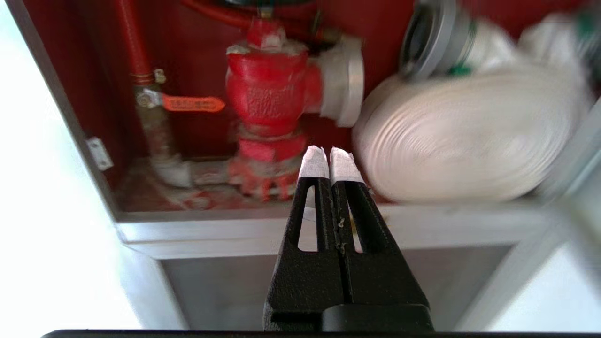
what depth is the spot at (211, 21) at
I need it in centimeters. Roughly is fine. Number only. 41
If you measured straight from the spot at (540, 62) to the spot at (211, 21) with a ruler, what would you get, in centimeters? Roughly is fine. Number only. 42
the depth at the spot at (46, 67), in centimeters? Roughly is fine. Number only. 27
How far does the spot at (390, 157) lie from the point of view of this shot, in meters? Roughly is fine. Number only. 0.40
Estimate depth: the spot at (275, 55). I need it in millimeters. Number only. 332
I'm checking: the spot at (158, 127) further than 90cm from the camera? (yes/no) no
